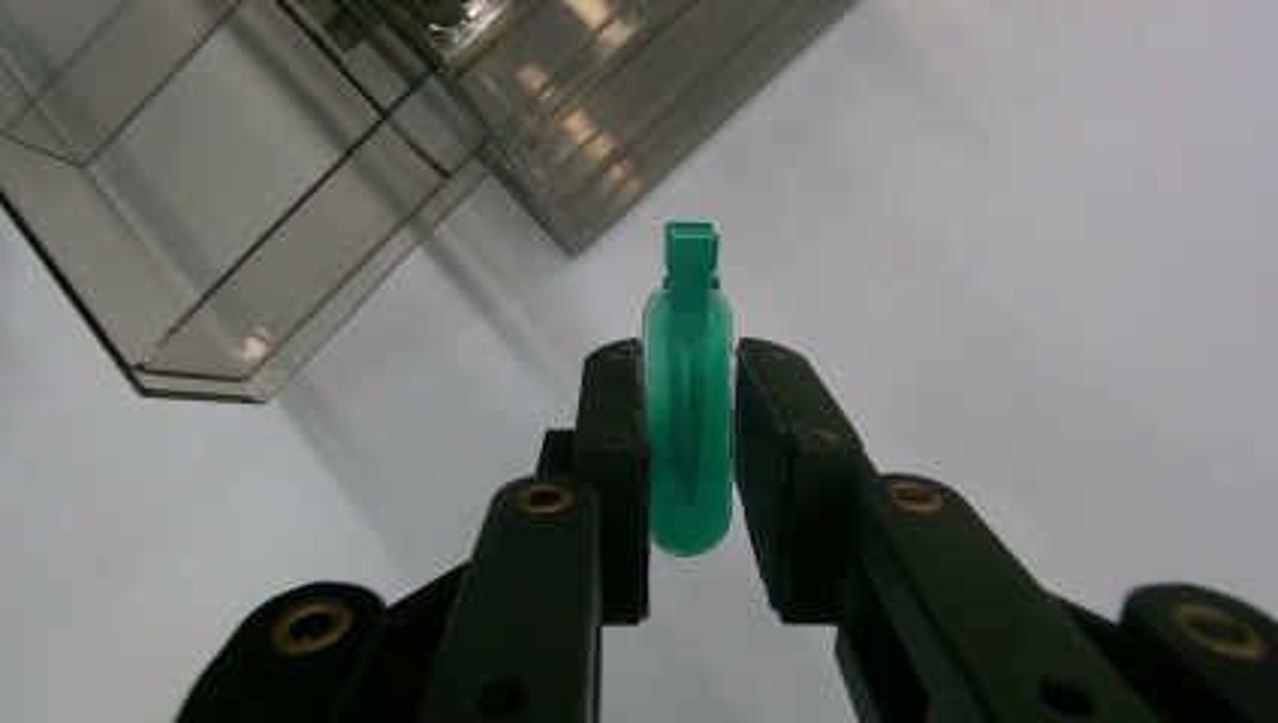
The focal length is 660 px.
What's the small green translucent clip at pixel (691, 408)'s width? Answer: Roughly 1.2 centimetres
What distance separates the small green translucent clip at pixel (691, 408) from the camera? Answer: Roughly 8.9 centimetres
